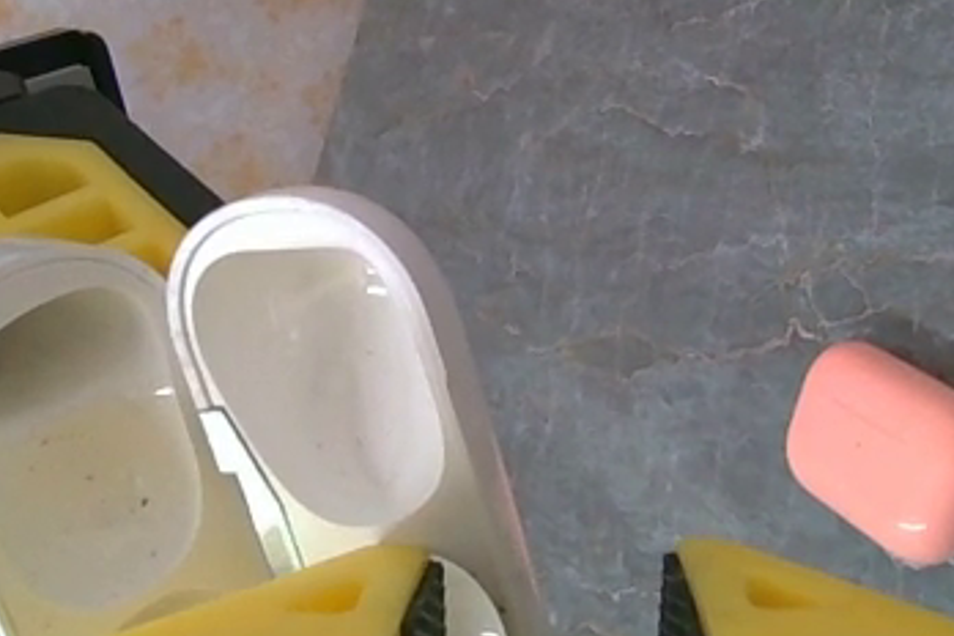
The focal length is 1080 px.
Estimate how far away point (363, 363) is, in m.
0.095
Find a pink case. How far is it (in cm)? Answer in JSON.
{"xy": [892, 448], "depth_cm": 26.9}
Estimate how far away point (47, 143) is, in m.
0.140
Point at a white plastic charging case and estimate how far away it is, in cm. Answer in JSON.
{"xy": [132, 442], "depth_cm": 10.5}
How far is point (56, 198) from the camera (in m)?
0.131
